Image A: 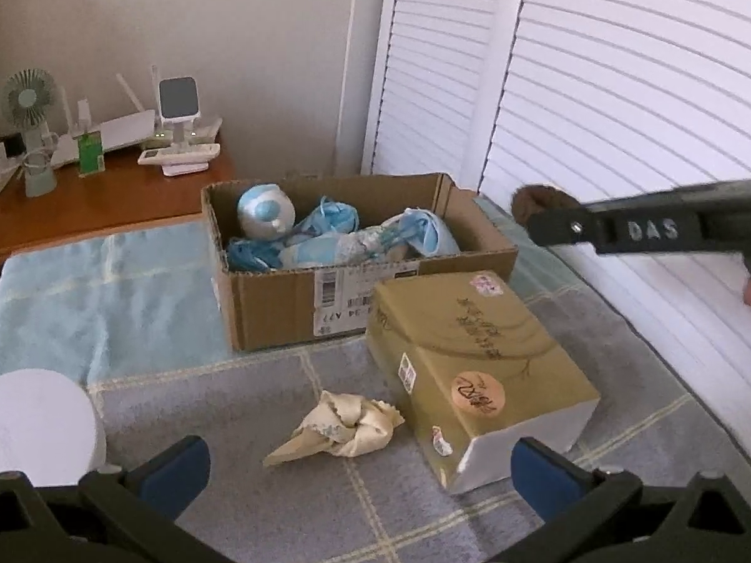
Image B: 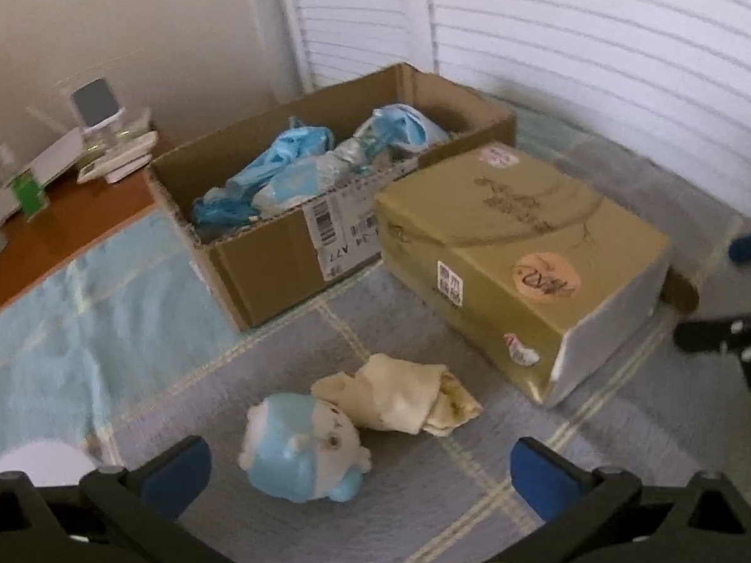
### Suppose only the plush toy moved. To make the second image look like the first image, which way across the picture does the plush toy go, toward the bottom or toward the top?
toward the top

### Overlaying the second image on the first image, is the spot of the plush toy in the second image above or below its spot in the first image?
below

